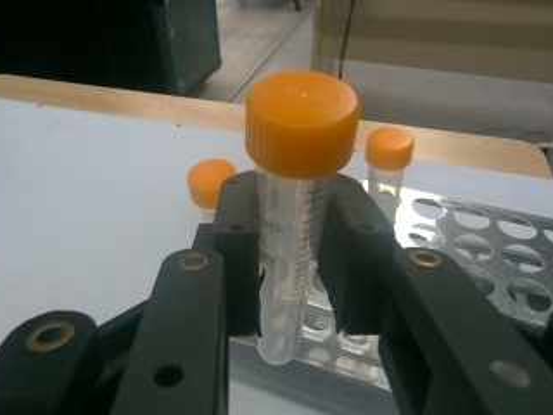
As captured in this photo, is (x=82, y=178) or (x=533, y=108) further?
(x=533, y=108)

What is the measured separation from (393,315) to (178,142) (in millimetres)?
367

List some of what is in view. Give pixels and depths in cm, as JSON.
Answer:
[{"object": "metal rack", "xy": [502, 260], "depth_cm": 19.3}, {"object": "orange-capped tube", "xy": [292, 215], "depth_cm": 7.4}]

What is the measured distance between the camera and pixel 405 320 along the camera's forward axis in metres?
0.070

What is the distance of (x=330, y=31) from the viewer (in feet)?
4.590

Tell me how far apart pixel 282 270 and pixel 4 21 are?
60.71 inches

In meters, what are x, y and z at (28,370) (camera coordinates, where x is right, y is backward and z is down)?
(-0.033, -0.048, 0.022)

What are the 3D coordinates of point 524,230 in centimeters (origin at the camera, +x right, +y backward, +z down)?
(14.0, -21.8, 1.3)

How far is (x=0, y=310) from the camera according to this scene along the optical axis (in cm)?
25.1

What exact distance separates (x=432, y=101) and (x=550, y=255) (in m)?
1.954

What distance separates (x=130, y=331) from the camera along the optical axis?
0.066 metres

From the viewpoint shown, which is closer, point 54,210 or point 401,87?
point 54,210

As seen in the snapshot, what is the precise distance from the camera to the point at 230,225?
2.88 inches

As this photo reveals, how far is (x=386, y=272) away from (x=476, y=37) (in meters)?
1.480

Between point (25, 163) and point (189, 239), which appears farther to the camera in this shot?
point (25, 163)

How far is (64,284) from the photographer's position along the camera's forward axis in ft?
0.877

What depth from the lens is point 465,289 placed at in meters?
0.066

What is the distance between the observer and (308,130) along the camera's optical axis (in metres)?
0.059
